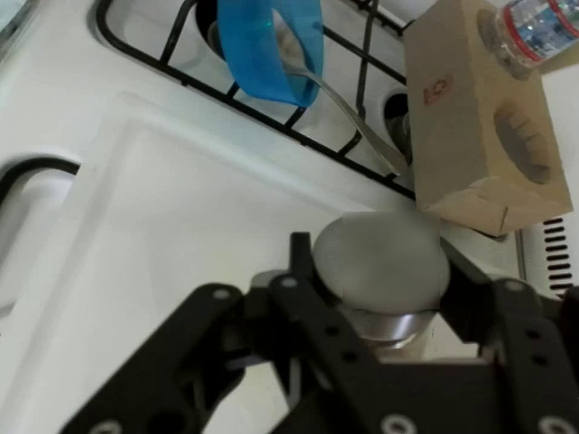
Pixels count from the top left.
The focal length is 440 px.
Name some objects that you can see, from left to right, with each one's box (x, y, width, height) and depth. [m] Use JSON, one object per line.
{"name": "blue plastic cup", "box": [218, 0, 105, 107], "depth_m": 0.300}
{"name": "metal spoon", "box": [274, 20, 134, 155], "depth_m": 0.368}
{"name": "brown cardboard box", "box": [405, 0, 167, 236], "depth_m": 0.339}

